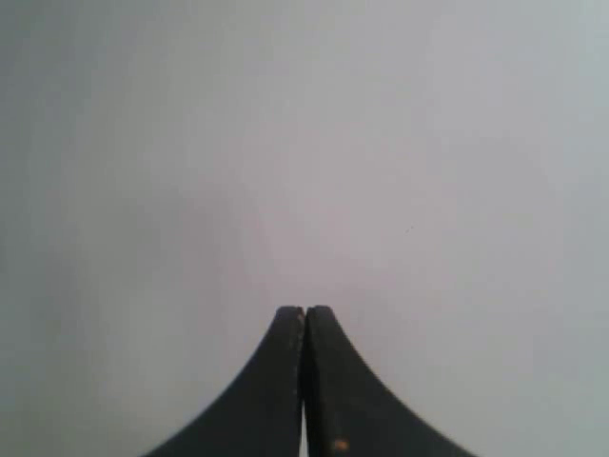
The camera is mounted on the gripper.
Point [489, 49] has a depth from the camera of 0.322 metres.
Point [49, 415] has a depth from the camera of 0.339 metres.
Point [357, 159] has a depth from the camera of 0.326 metres.
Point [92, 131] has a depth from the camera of 0.344 metres.
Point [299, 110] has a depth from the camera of 0.331 metres.
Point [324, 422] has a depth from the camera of 0.070 metres.
